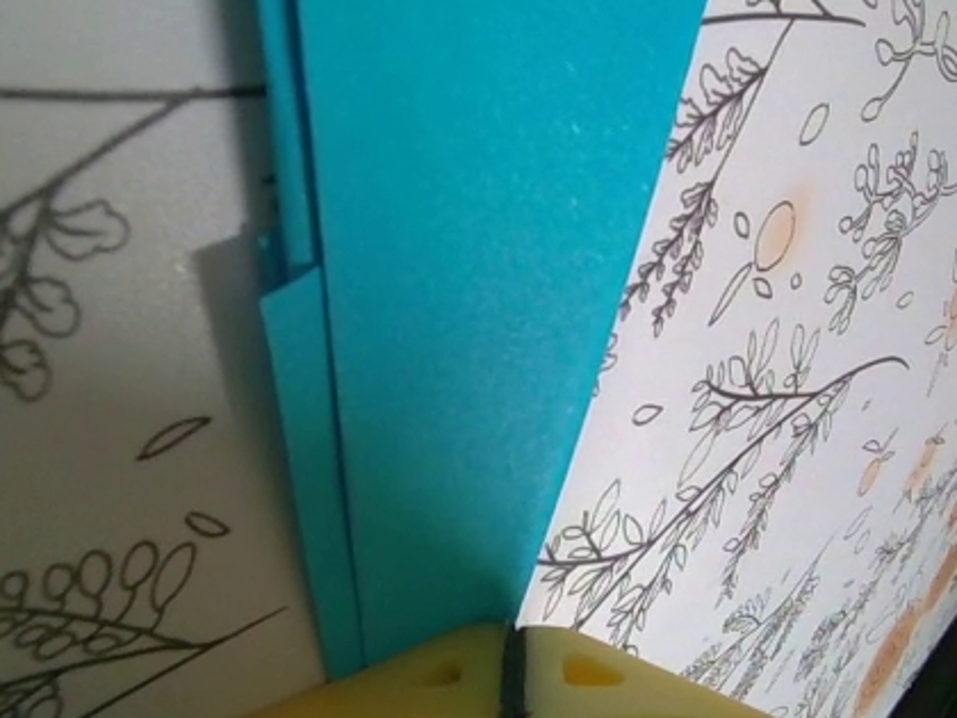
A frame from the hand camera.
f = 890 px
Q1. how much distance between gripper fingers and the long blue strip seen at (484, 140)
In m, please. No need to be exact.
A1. about 0.06 meters

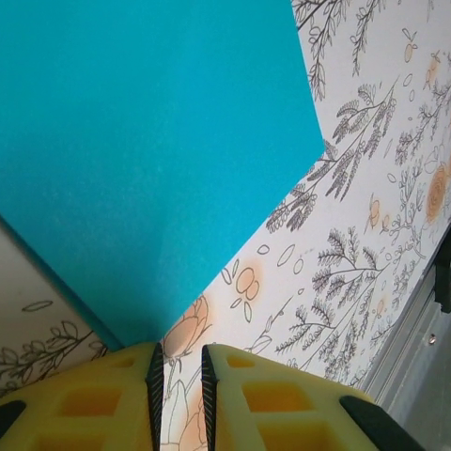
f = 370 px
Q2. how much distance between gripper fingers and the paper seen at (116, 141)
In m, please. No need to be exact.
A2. about 0.06 meters

